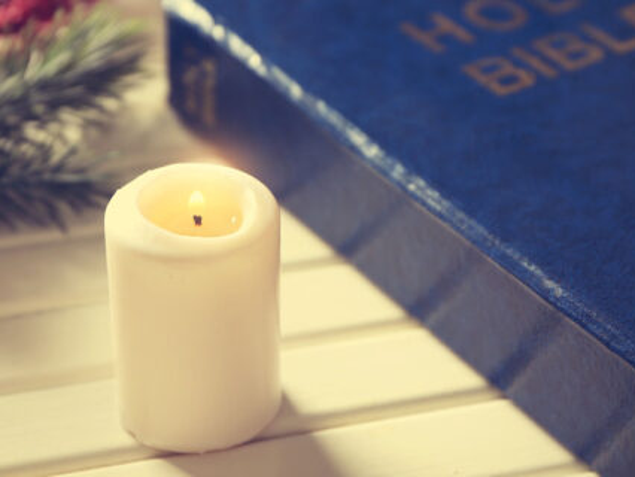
<question>is the white pillar candle @ (194, 304) over 1.9 centimeters wide
Answer yes or no.</question>
<answer>yes</answer>
<question>Whats the length of the white pillar candle @ (194, 304)
Reply in plain English.</question>
<answer>Probably 7.5 centimeters.</answer>
